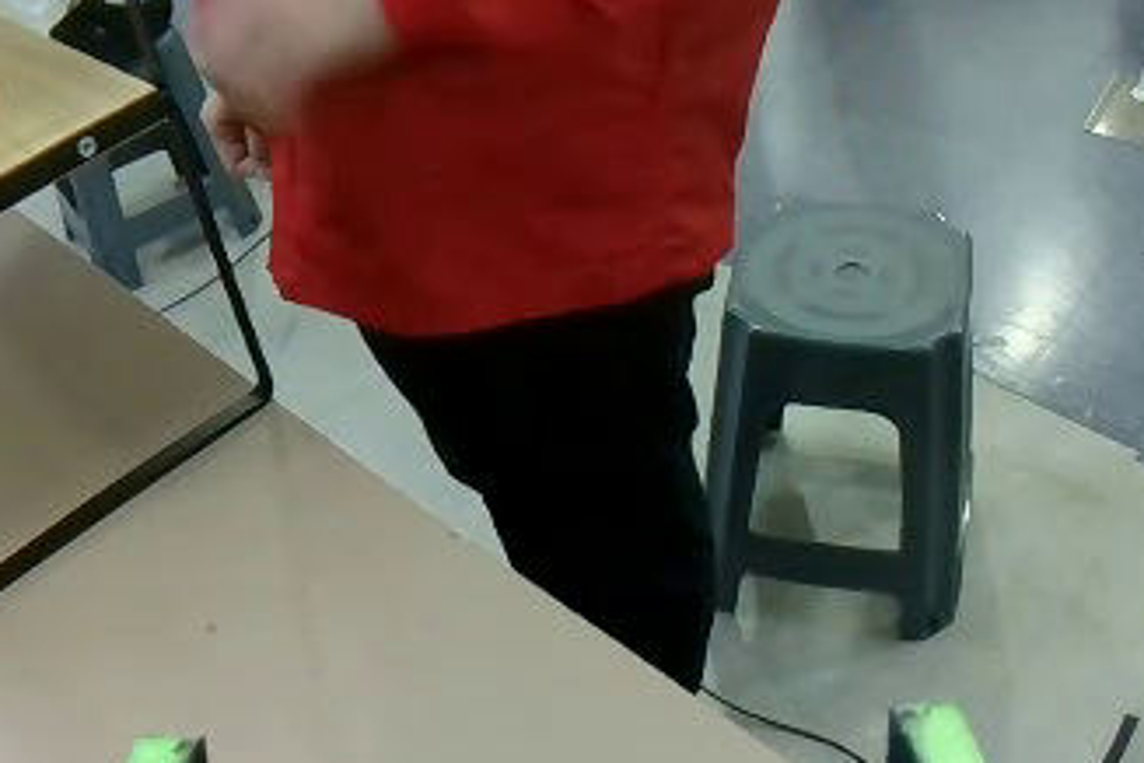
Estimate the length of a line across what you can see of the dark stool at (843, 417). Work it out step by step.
Physical size ≈ 43.2 cm
Edge pixels: (828, 585), (864, 208)
Size in pixels = √((864 - 828)² + (585 - 208)²) = 379 px
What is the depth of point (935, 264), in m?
1.313
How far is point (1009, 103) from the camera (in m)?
2.344
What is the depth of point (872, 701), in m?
1.339
